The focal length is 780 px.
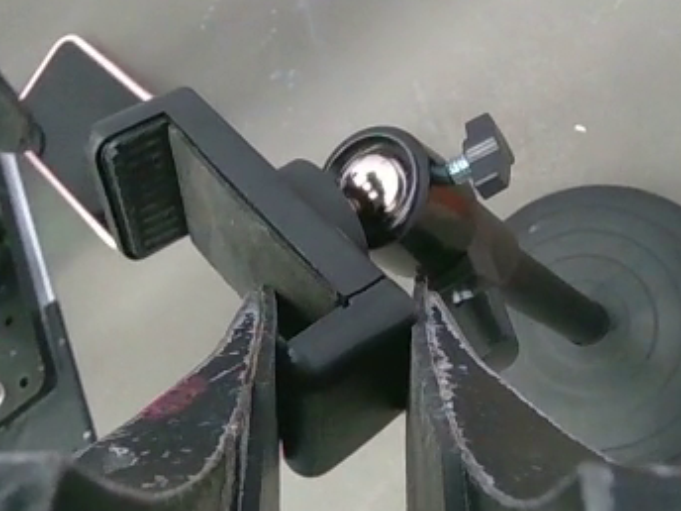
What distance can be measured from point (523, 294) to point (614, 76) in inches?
5.44

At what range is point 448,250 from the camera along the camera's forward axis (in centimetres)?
16.5

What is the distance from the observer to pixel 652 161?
0.30 metres

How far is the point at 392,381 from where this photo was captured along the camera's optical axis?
101mm

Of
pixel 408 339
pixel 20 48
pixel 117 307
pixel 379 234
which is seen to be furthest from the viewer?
pixel 20 48

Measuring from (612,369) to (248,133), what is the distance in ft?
0.73

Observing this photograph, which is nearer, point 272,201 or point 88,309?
point 272,201

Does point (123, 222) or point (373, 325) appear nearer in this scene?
point (373, 325)

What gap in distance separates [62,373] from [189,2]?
0.22m

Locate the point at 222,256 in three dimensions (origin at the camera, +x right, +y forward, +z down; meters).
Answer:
(-0.023, 0.157, 0.000)

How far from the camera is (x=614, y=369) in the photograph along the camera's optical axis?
0.909 feet

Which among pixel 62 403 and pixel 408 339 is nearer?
pixel 408 339

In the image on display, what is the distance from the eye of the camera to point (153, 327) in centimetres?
41.0

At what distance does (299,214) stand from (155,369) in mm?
289

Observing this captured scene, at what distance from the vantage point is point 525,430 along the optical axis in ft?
0.28

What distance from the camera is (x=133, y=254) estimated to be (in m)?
0.17

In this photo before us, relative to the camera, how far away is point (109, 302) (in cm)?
42.9

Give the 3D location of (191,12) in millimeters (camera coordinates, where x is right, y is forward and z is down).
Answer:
(-88, 451, -143)

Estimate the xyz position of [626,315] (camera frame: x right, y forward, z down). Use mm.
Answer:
(104, 278, 22)

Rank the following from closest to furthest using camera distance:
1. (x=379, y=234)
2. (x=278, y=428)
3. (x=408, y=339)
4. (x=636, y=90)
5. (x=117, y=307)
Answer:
1. (x=278, y=428)
2. (x=408, y=339)
3. (x=379, y=234)
4. (x=636, y=90)
5. (x=117, y=307)

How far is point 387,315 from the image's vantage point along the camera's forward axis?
0.12 meters

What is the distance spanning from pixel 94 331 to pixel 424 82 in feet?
0.73
